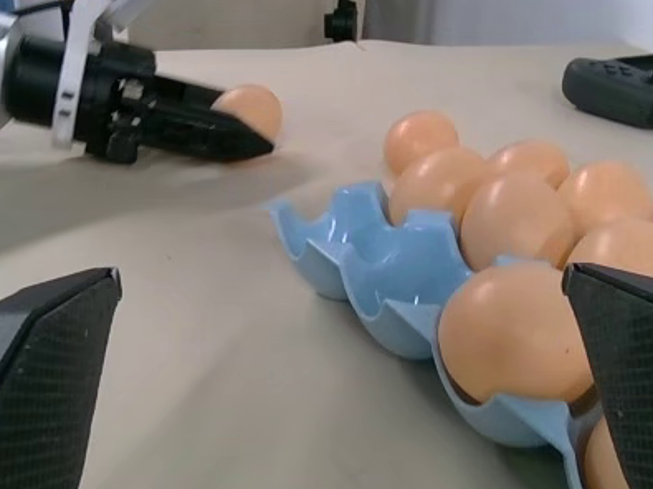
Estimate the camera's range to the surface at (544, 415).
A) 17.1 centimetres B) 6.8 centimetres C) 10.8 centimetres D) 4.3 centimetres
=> A) 17.1 centimetres
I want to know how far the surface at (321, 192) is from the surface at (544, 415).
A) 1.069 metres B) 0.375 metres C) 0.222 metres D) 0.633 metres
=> C) 0.222 metres
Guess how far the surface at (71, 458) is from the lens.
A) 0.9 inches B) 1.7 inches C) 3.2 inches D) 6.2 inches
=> C) 3.2 inches
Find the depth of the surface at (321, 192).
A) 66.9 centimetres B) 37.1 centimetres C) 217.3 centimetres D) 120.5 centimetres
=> B) 37.1 centimetres
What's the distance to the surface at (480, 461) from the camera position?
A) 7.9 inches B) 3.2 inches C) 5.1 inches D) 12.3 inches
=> A) 7.9 inches
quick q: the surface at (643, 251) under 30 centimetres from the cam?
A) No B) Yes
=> B) Yes
